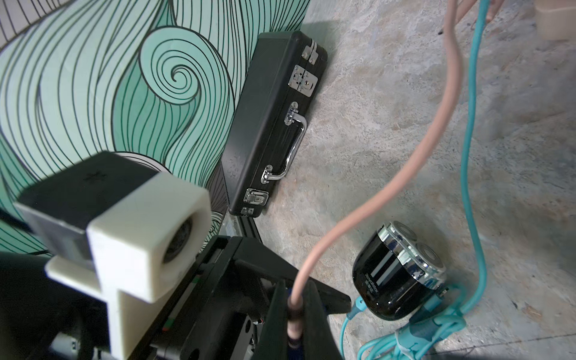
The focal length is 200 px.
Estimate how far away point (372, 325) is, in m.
0.194
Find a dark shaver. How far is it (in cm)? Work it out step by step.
Pixel: (398, 274)
Opposite edges: (365, 304), (428, 246)
Size in pixels = sqrt((428 - 365)^2 + (304 - 246)^2) = 86 px
Actual size: about 6.8 cm
Depth = focal length * actual size / size in pixels = 200 * 6.8 / 86 = 15.8 cm
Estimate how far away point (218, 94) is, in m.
0.454
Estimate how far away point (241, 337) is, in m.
0.137
